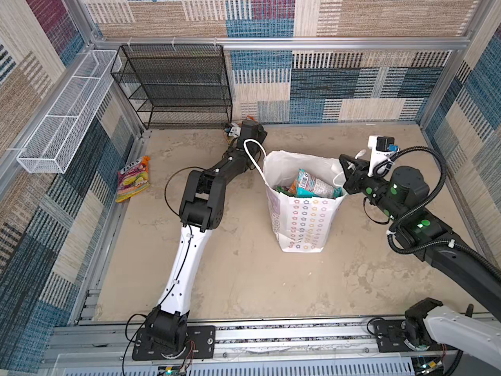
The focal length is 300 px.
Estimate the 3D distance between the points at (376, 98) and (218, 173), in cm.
77.4
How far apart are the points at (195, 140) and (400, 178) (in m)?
0.834
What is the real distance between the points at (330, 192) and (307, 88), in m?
0.485
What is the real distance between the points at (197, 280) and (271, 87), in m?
0.718
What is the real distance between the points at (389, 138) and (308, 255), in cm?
44.3
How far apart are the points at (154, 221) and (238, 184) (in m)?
0.297
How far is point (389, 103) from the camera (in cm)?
122.2
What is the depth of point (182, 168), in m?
0.669
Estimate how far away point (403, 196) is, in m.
0.577
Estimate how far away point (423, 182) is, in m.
0.566
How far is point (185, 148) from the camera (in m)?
1.171
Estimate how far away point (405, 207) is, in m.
0.588
